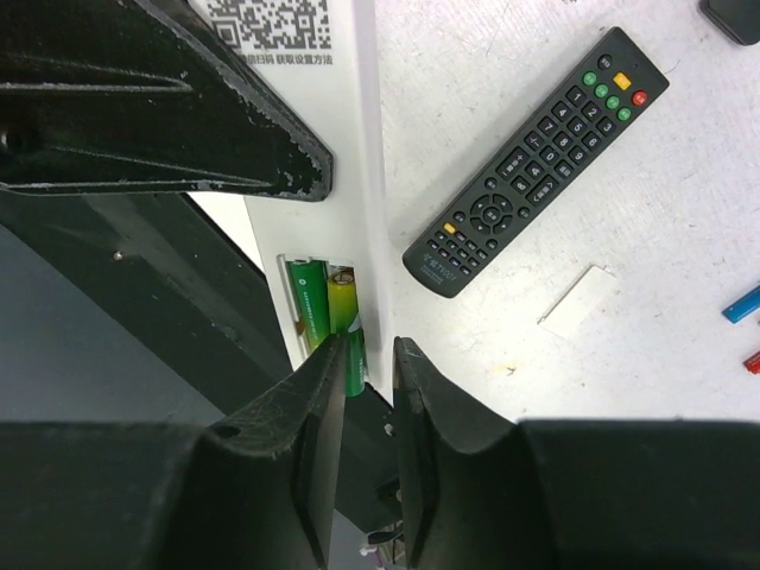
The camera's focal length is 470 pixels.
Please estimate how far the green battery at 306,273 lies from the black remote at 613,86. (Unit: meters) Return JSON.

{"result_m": 0.224}

